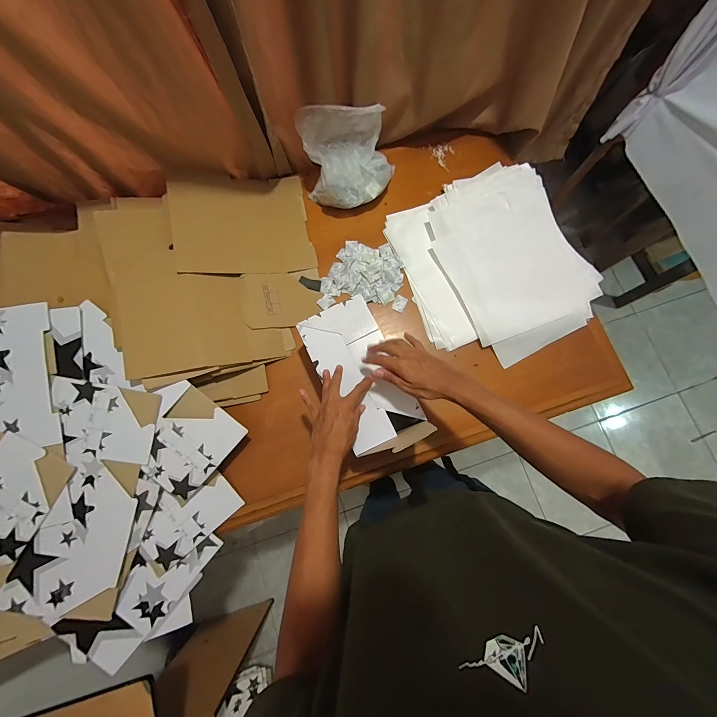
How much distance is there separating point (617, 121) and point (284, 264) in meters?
0.96

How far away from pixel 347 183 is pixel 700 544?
0.81 m

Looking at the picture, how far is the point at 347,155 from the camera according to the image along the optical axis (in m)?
0.74

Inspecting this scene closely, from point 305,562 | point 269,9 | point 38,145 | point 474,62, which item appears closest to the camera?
point 305,562

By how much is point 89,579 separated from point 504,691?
0.75 meters

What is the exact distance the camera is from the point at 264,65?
0.59 meters

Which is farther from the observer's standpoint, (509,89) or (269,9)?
(509,89)

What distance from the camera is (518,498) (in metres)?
1.34

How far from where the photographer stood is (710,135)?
2.303 ft

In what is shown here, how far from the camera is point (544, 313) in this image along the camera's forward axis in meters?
0.73

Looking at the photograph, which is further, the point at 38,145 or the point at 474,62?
the point at 474,62

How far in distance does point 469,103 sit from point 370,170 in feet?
1.06

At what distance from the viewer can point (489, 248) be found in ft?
2.51

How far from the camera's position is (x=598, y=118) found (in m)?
1.36

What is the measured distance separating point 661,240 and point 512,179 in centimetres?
102.5

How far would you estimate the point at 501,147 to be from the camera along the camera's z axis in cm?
84.3

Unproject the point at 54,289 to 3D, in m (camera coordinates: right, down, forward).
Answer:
(-0.651, -0.148, 0.677)

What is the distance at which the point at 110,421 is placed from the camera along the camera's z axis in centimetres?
61.3

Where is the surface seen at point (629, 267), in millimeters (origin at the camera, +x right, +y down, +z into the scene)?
(1276, -427, 1492)

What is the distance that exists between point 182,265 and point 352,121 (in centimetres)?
50.2

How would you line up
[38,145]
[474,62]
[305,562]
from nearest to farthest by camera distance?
[305,562] < [38,145] < [474,62]

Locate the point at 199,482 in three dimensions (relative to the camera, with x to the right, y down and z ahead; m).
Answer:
(-0.320, 0.249, 0.637)
